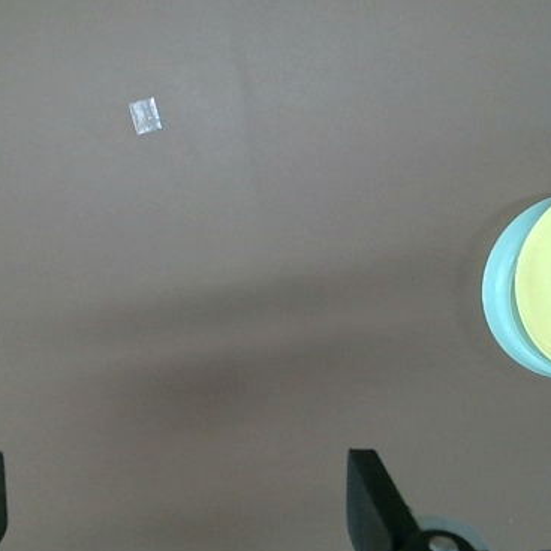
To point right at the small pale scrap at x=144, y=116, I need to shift 2 inches to the left and 6 inches up.
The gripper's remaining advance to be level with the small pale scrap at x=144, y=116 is 15 inches.
